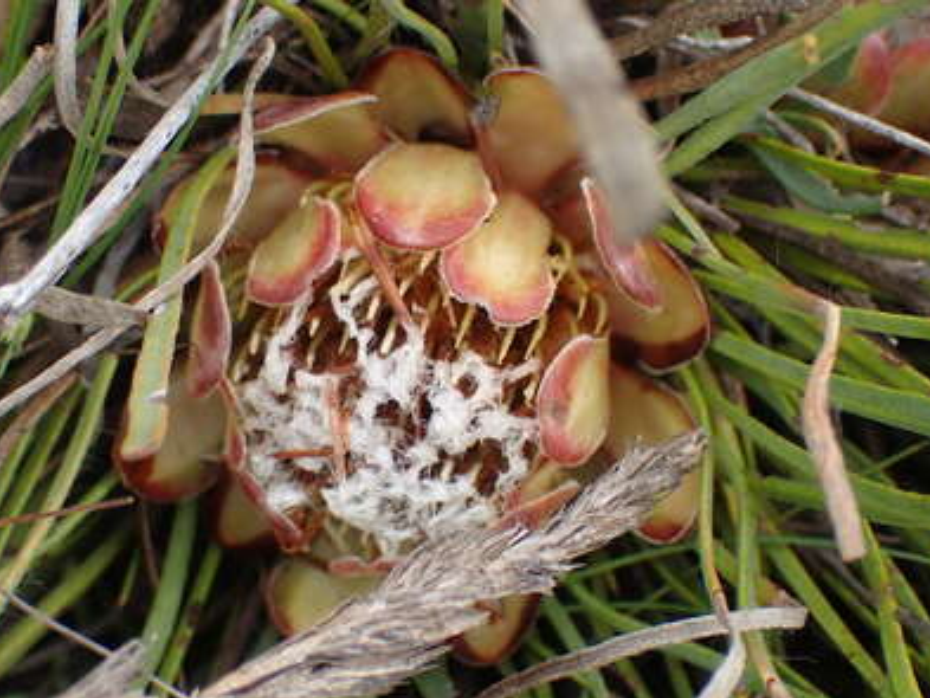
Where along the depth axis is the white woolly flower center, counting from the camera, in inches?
Approximately 9.0 inches
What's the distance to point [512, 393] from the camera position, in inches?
Approximately 9.0 inches
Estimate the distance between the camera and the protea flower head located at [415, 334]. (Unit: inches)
Approximately 8.8 inches
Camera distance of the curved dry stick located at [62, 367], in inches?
Approximately 8.5 inches
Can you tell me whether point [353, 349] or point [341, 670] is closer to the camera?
Point [341, 670]
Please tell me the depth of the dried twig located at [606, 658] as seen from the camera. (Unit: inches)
Approximately 8.1 inches
